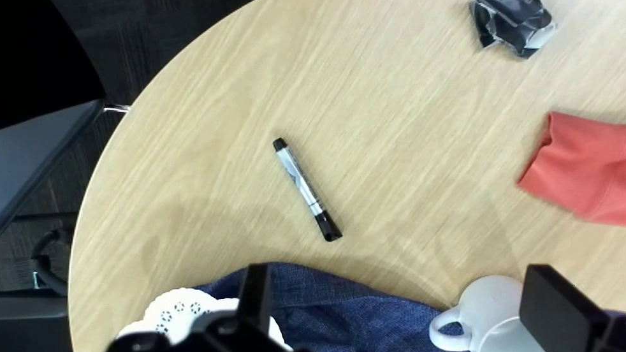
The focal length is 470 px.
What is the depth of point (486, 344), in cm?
46.7
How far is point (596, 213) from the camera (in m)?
0.504
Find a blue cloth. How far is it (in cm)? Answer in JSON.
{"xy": [361, 326], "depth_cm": 58.4}
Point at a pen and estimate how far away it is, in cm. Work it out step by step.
Position in the image: (329, 229)
Edges: (275, 141), (335, 239)
Apparent size = √((335 - 275)² + (239 - 141)²) = 115 px
Physical size ≈ 13.4 cm
Distance = focal length · physical size / apparent size = 470 · 13.4 / 115 = 54.8 cm
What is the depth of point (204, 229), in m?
0.581
